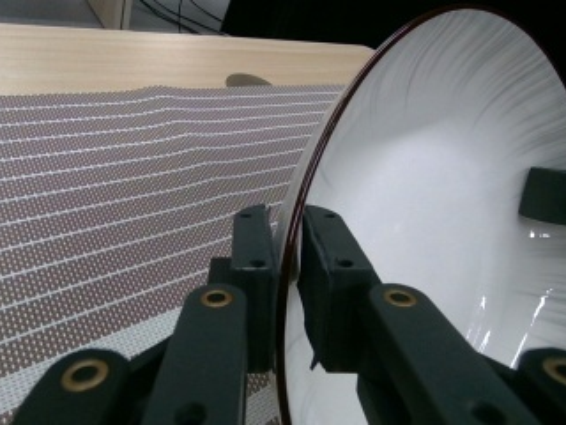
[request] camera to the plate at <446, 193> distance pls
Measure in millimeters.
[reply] roughly 184mm
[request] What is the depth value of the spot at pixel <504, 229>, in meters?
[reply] roughly 0.195m
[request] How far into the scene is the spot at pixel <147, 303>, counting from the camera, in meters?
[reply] roughly 0.159m
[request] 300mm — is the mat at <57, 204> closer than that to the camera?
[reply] yes
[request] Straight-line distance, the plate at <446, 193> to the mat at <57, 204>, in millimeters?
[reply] roughly 181mm
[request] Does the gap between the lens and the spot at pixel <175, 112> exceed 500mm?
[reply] no
